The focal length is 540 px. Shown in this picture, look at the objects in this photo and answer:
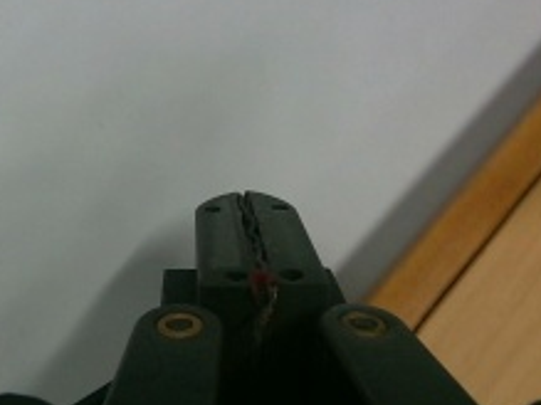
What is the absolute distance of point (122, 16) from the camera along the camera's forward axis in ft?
0.466

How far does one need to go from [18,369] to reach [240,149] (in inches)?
2.79

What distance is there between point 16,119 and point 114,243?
0.041m

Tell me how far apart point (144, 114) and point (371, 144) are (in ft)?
0.186

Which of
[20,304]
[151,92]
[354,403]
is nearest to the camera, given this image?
[354,403]

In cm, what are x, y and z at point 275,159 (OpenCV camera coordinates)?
(0.1, -1.0, 13.2)

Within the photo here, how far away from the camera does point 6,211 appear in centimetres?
11.6

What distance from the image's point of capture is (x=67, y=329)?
10.8 cm

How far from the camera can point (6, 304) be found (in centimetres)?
10.8

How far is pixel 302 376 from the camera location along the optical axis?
0.259 ft

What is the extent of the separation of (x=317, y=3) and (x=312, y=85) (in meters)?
0.027

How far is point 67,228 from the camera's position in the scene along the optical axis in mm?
117

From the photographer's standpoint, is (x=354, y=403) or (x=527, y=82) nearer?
(x=354, y=403)

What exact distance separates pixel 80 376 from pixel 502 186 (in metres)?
0.107

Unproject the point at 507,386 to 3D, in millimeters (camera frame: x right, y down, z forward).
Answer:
(44, 35, 107)

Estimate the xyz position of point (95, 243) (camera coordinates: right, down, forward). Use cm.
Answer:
(-4.0, 0.9, 11.7)

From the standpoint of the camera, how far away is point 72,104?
129mm

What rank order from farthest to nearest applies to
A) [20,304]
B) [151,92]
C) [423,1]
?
1. [423,1]
2. [151,92]
3. [20,304]

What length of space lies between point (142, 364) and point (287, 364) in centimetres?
2.5

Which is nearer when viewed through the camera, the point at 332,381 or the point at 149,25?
the point at 332,381

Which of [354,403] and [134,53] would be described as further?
[134,53]

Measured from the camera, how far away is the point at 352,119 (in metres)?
0.140

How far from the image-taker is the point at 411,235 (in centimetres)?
13.0
